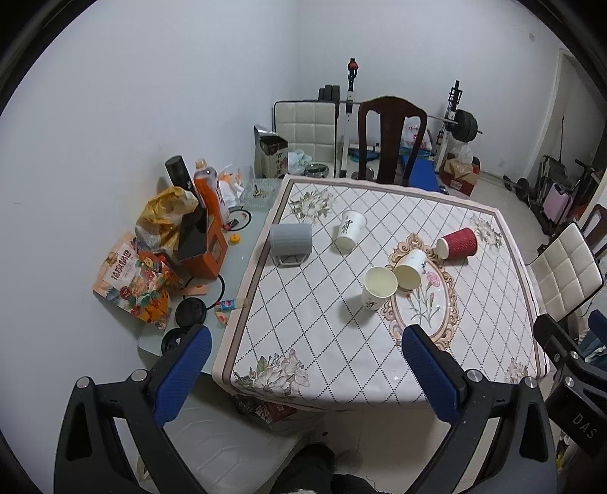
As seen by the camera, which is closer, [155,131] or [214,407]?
[155,131]

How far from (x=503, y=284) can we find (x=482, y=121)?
93.03 inches

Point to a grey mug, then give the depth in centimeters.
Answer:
(291, 240), 55.4 centimeters

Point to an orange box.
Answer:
[211,250]

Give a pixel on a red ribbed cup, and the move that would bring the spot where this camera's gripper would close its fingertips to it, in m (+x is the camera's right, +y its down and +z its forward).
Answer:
[457, 243], offset (0.418, -0.074, 0.409)

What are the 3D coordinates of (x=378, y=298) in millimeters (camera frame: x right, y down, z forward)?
(145, 80, 442)

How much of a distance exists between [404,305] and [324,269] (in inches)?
8.64

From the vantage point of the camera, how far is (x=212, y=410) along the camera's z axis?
1.685ft

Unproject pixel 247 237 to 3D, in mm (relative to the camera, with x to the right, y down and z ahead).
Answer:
(-169, -60, 668)

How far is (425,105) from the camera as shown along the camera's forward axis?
176.1cm

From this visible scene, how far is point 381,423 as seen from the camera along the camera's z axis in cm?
88.6

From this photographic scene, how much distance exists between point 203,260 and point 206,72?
0.658 m

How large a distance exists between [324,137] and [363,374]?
1.366 metres

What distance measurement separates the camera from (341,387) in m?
0.409

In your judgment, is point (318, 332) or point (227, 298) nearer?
point (318, 332)

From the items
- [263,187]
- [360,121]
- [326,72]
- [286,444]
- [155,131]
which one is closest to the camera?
[155,131]

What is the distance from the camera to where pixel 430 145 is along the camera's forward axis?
183.1 centimetres

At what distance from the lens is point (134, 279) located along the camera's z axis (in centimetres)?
42.1

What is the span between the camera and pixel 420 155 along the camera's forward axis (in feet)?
6.110

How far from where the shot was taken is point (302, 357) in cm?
45.2
